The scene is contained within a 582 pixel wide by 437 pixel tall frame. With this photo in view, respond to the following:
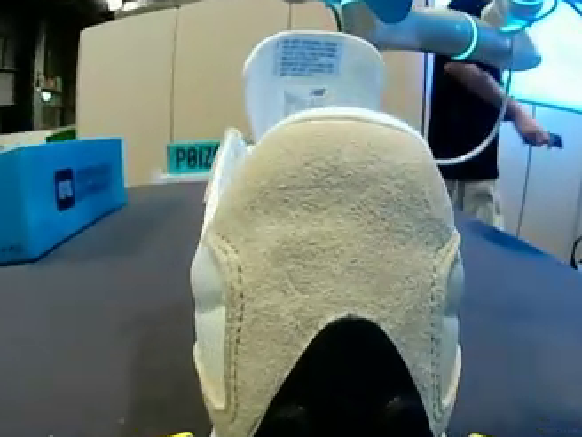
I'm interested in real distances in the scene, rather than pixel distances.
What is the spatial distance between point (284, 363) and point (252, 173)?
4.0 centimetres

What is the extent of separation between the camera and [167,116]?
7.645 ft

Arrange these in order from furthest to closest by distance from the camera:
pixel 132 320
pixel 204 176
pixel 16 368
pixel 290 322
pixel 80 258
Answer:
pixel 204 176 > pixel 80 258 > pixel 132 320 > pixel 16 368 > pixel 290 322

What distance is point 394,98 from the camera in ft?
6.82

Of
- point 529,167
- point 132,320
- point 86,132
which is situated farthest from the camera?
point 86,132

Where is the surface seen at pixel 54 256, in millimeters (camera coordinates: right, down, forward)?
(-293, 30, 396)

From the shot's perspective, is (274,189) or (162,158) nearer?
(274,189)

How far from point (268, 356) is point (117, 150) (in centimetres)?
71.2

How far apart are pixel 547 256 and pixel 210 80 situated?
223.2cm

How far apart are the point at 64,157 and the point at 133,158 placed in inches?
83.74

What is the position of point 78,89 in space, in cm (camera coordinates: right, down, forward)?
(-155.8, -102.0, 234.7)

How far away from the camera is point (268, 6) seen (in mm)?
2078

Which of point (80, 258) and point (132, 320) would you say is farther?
point (80, 258)

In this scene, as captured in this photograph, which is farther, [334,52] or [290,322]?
[334,52]

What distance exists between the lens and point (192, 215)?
0.58 m

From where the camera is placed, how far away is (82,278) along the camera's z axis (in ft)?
1.07

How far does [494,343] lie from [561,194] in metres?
2.59

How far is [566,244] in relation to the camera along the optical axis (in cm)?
218.4

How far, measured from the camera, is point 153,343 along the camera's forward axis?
21.2cm

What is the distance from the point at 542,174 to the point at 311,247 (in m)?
2.66

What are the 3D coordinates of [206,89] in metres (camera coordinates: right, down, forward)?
(-0.540, -0.832, 2.259)

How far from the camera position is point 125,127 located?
2.38 m

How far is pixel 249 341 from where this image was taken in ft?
0.25
